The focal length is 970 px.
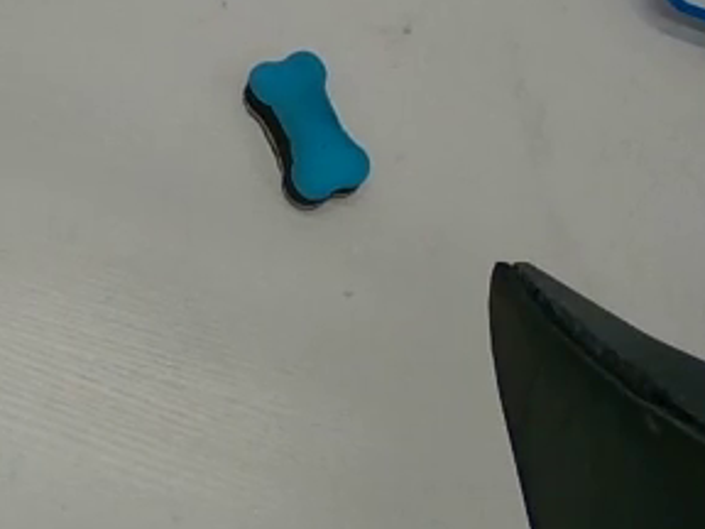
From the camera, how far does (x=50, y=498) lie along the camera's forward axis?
0.40 m

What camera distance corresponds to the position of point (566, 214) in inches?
19.31

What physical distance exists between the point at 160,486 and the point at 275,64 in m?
0.20

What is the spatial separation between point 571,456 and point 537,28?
0.43 meters

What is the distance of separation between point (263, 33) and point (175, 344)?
0.16 metres

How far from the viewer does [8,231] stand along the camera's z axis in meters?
0.42

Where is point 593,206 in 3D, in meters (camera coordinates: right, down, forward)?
(0.120, -0.030, 0.495)

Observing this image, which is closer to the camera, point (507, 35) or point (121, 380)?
point (121, 380)

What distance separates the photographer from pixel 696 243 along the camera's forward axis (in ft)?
1.66

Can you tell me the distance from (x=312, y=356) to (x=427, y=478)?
73 millimetres

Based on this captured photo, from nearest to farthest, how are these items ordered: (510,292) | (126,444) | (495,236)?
(510,292) < (126,444) < (495,236)

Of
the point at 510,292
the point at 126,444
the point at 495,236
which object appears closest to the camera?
the point at 510,292

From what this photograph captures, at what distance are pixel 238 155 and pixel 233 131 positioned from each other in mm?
13

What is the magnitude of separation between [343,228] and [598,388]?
0.35m

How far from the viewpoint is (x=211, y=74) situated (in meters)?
0.46

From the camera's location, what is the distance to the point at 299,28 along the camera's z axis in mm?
480

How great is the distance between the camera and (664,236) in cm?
50.2

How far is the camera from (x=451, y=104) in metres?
0.49

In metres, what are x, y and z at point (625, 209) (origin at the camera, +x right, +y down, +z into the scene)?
(0.137, -0.029, 0.499)

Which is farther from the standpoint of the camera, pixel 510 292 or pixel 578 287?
pixel 578 287

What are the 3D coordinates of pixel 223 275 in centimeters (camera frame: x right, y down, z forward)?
(-5.9, 0.5, 43.8)

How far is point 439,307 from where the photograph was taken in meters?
0.46

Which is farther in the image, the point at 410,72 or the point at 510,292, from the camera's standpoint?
the point at 410,72
